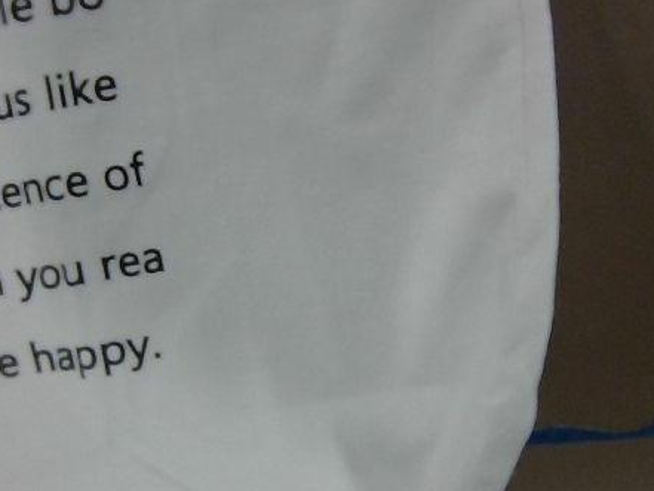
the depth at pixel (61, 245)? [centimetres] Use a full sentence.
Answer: The camera sees pixel (61, 245) at a depth of 18.7 centimetres.
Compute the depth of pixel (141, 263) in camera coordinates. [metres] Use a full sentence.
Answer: Relative to the camera, pixel (141, 263) sits at a depth of 0.184 metres.
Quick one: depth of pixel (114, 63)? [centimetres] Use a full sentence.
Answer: Along the camera's viewing axis, pixel (114, 63) is 17.7 centimetres out.
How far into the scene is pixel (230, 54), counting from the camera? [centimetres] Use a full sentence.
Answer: The depth of pixel (230, 54) is 17.2 centimetres.
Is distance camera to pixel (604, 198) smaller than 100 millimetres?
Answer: No.
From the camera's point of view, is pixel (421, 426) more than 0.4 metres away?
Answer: No.
